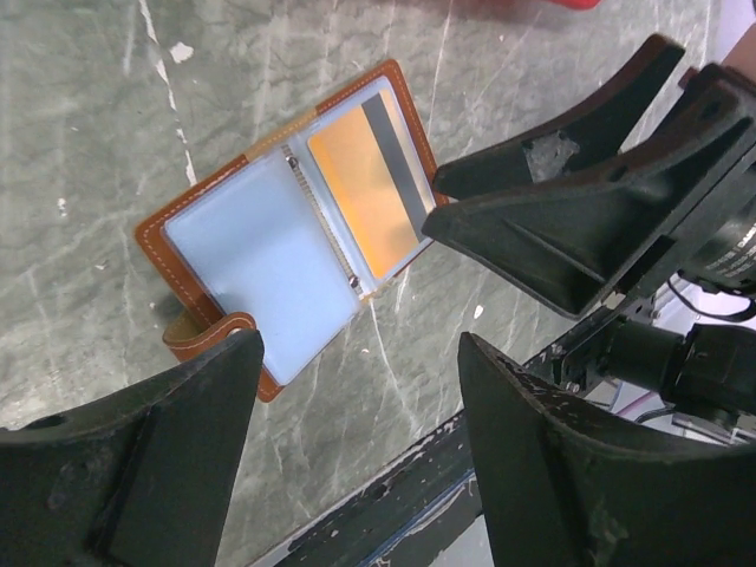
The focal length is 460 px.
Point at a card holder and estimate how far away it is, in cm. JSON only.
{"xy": [277, 245], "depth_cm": 20.9}
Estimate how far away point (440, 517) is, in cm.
35.6
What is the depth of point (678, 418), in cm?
40.8
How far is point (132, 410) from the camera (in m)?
0.082
